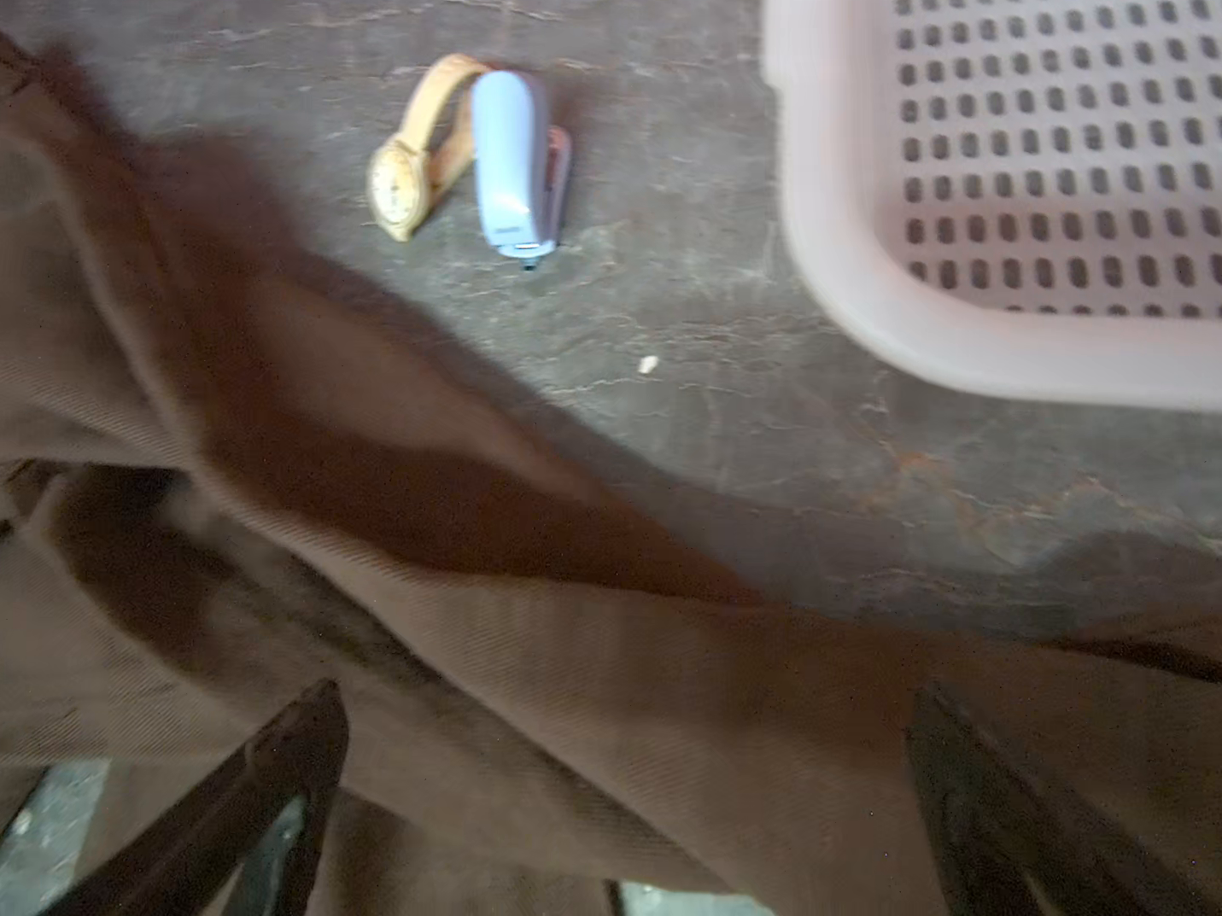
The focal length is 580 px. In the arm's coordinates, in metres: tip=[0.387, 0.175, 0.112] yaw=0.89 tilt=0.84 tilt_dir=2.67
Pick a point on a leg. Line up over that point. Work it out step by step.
Leg: pixel (607, 601)
Going straight down, the gripper lands at: (663, 681)
Offset right in the image ≈ -0.014 m
Offset up in the image ≈ 0.018 m
Image right, in the arm's axes = (cos(yaw), sin(yaw)) = (cos(0.89), sin(0.89)) = (0.629, 0.777)
Image up, in the arm's axes = (-sin(yaw), cos(yaw)) = (-0.777, 0.629)
Move = offset right * image right + offset up * image up = -0.014 * (0.629, 0.777) + 0.018 * (-0.777, 0.629) = (-0.023, 0.000) m
Goal = tip + move = (0.387, 0.175) + (-0.023, 0.000) = (0.364, 0.175) m
Length of the move = sqrt((-0.023)^2 + 0.000^2) = 0.023 m
Already lined up (within 0.02 m)? 0.023 >= 0.02, so no
